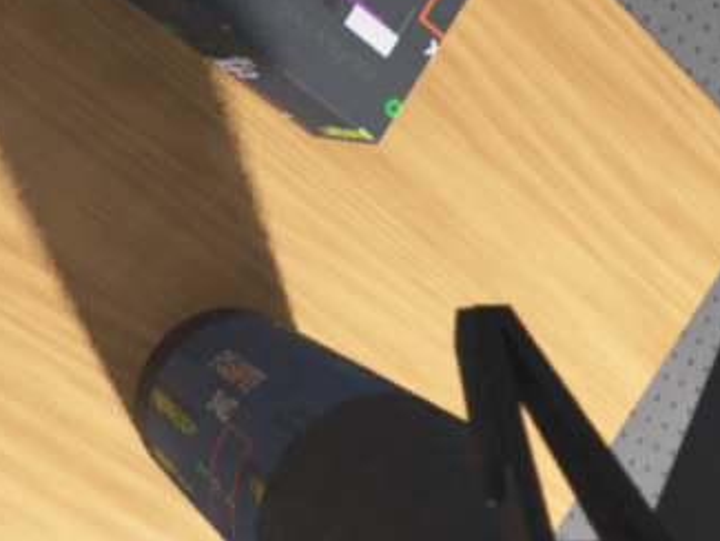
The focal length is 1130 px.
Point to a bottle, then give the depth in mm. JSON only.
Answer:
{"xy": [340, 495], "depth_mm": 229}

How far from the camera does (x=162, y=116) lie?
330 mm

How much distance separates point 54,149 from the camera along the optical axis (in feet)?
1.04

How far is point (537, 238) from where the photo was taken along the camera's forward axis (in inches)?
15.59

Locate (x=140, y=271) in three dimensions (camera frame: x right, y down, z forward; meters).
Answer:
(-0.065, 0.000, 0.335)

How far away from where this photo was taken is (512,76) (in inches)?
15.01

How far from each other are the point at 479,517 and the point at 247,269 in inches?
5.91

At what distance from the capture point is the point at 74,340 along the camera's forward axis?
0.33 metres

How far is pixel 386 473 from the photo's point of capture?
0.23m

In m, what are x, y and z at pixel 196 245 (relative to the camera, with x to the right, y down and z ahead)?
(-0.050, -0.008, 0.341)

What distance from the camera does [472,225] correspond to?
1.258ft

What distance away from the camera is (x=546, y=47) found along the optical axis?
38.5 cm
